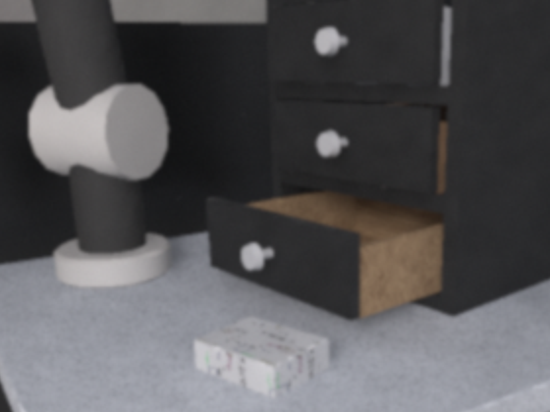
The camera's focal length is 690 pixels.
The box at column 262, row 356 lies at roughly 21 inches from the camera.
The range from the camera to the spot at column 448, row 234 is 26 inches.
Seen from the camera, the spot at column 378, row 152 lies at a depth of 28 inches.
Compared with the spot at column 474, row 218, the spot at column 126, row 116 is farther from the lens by 5 inches.
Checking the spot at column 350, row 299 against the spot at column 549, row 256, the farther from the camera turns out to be the spot at column 549, row 256.
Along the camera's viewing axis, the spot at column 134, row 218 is 33 inches out.
